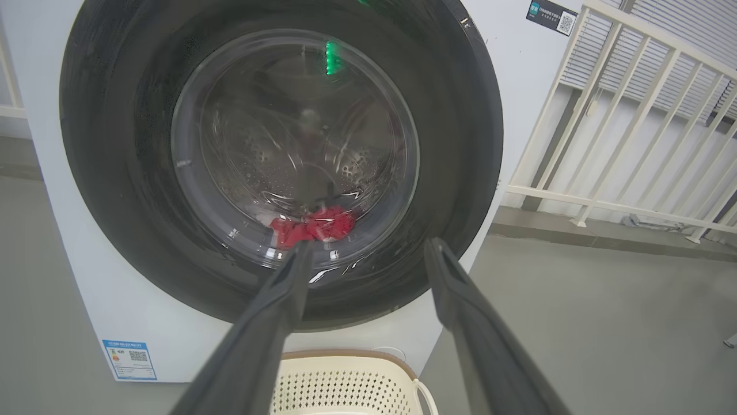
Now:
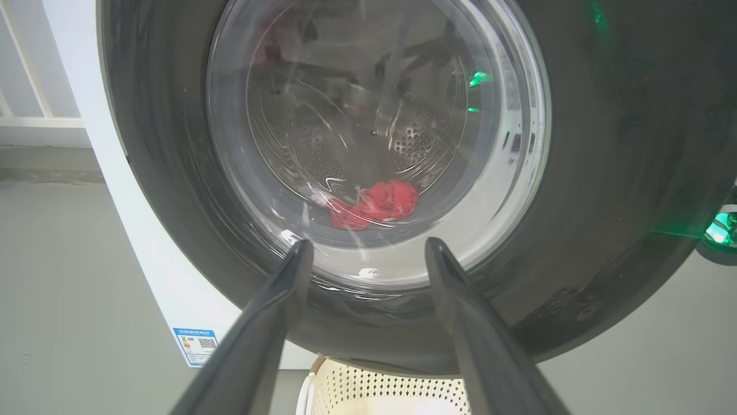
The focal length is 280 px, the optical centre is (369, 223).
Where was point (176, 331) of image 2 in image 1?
[105, 343]
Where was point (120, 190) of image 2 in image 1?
[63, 201]
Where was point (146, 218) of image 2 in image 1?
[87, 230]
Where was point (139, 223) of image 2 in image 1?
[78, 234]
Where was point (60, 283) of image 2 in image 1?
out of view
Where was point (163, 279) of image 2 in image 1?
[98, 290]
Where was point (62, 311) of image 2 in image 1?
out of view
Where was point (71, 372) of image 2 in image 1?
out of view
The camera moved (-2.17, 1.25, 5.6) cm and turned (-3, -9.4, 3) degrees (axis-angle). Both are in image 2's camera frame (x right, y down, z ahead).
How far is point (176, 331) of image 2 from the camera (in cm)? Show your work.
In image 1: (105, 343)
Lens distortion: too large to triangulate
Depth by eye ≈ 46.3 cm
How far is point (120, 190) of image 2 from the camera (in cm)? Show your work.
In image 1: (63, 201)
Lens distortion: too large to triangulate
Depth by eye ≈ 32.4 cm
